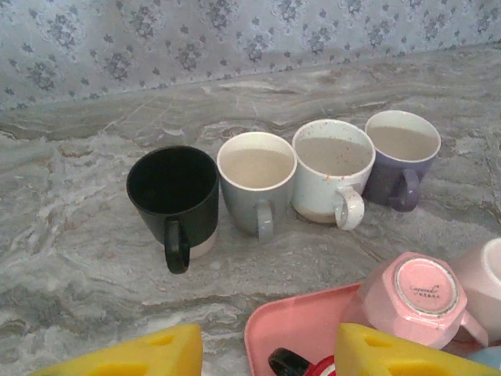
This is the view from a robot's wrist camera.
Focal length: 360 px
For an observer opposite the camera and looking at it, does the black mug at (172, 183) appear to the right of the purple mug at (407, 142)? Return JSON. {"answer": "yes"}
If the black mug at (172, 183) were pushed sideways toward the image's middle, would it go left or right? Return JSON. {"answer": "right"}
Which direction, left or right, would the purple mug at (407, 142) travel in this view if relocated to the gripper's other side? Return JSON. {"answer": "left"}
